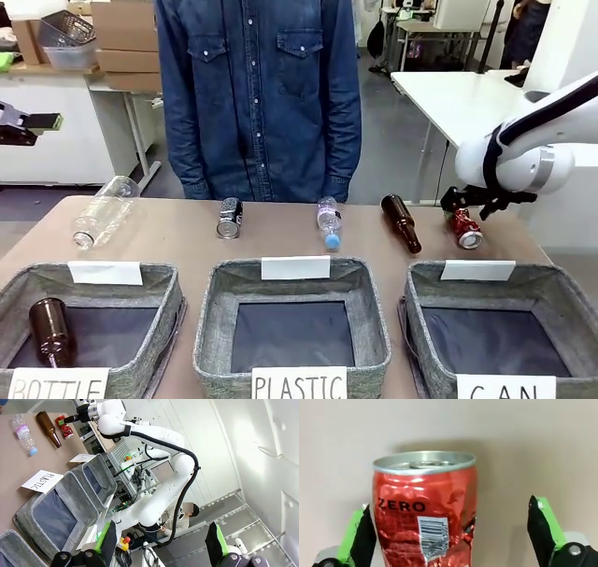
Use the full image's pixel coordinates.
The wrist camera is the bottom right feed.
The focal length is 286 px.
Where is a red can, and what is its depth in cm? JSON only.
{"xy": [424, 541], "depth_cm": 12.6}
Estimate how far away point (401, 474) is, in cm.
12.4
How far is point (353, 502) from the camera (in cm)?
16.5
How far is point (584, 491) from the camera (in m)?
0.16
